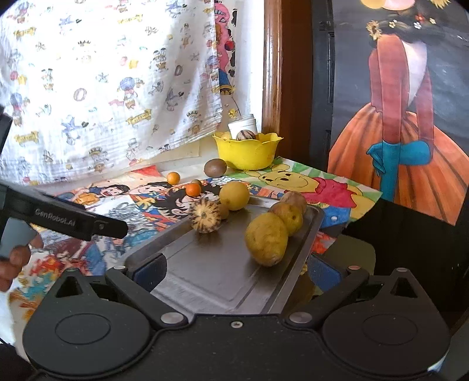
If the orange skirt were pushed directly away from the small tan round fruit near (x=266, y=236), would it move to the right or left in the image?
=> Right
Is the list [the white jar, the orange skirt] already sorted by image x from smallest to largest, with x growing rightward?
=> Yes
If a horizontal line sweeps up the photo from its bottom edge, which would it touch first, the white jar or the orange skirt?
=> The orange skirt
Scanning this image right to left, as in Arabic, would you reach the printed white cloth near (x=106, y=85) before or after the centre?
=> After
